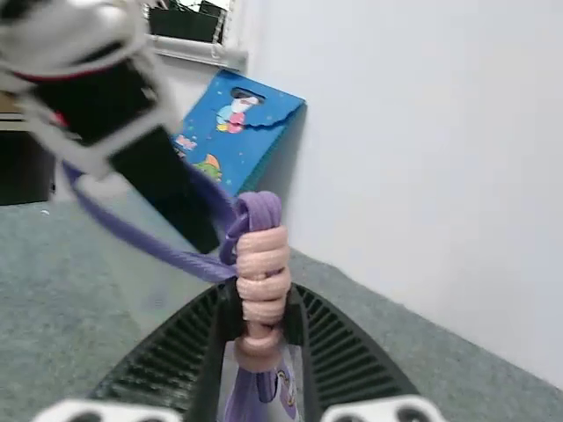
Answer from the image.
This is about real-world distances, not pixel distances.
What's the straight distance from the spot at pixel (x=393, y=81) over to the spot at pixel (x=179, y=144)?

Best guess: 34.3 centimetres.

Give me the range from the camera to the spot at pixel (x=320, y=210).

Approximately 58.5 centimetres.

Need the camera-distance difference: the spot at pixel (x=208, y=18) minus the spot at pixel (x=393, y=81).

The spot at pixel (x=208, y=18) is farther by 19.2 centimetres.

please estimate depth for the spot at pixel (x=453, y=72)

Maybe 44.9 centimetres.

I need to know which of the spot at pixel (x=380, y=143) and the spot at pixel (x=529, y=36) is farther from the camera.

Farther: the spot at pixel (x=380, y=143)

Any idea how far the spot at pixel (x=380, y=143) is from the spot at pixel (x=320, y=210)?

The distance is about 13.3 centimetres.

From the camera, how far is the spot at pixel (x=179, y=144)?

About 63.9 centimetres.

